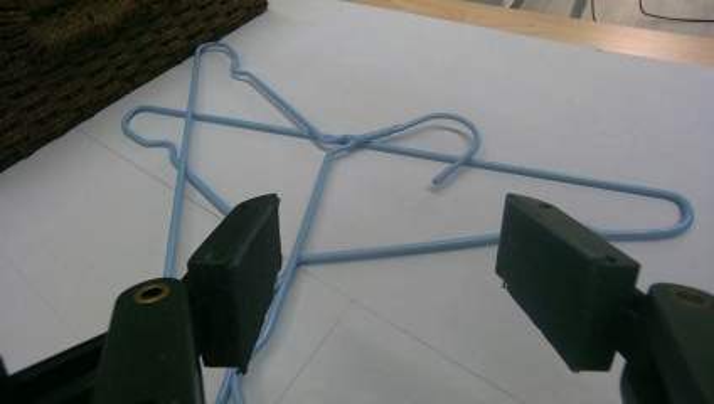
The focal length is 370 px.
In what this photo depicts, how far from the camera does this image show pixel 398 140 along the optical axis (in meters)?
0.257

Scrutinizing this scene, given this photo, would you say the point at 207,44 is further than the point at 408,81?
Yes

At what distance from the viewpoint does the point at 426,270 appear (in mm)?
189

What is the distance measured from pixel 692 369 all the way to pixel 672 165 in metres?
0.225

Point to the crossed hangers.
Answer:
(337, 143)

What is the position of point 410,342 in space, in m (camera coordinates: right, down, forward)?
(0.025, 0.064, 0.166)

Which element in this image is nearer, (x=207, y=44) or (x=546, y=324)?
(x=546, y=324)

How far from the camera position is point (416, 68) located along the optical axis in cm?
31.4

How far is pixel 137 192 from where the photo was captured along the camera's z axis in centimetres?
24.7

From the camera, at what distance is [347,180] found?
23.5 cm

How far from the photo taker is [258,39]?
0.378m

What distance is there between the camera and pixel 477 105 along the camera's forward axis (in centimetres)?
27.3

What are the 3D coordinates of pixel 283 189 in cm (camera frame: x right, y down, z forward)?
(-4.6, -0.8, 23.6)

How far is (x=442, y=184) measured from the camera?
0.744 feet

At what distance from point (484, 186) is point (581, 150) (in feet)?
0.237

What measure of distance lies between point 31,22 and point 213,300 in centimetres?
30.8

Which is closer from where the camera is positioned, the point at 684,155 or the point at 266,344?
the point at 266,344

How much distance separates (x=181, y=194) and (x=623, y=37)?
1.394 ft
